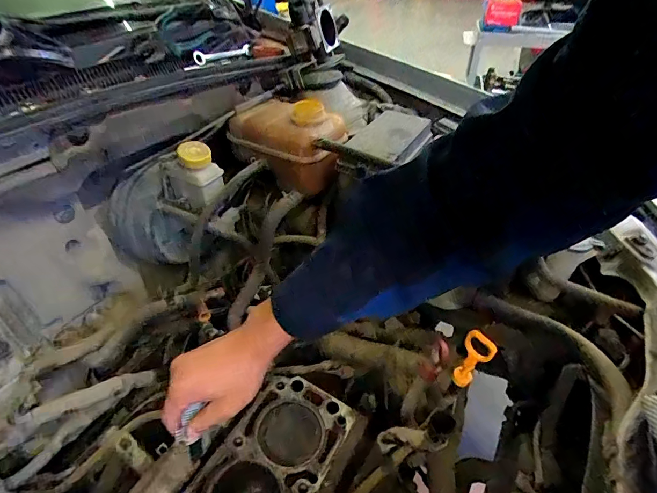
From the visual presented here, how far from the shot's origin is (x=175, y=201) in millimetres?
672

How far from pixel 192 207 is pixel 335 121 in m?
0.294

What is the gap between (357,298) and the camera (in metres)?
0.400

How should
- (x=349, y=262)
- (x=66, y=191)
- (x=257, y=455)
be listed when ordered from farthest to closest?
(x=66, y=191) > (x=257, y=455) > (x=349, y=262)

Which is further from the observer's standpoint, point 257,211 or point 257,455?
point 257,211

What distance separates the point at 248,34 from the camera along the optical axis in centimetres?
89.9

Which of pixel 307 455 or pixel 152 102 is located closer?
pixel 307 455

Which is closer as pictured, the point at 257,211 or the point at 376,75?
the point at 257,211

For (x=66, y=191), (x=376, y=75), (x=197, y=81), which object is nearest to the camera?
(x=66, y=191)

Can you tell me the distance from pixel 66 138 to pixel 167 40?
25.8cm

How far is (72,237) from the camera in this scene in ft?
2.078

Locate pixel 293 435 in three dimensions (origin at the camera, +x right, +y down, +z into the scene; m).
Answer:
(-0.046, 0.251, 0.523)

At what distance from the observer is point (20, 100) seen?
0.488 m

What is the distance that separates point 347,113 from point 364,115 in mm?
41

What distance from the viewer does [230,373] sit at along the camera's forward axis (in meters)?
0.399

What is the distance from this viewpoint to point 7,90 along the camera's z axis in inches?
18.86

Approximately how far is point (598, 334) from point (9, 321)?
0.851 meters

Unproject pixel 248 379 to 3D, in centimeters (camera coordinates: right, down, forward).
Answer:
(-8.3, 13.8, 41.0)

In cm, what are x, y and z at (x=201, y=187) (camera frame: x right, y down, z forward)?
(-20.5, -9.5, 63.9)

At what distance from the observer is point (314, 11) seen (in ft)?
2.596

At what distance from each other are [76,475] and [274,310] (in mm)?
475

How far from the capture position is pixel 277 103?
74.3cm

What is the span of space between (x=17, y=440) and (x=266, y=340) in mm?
385
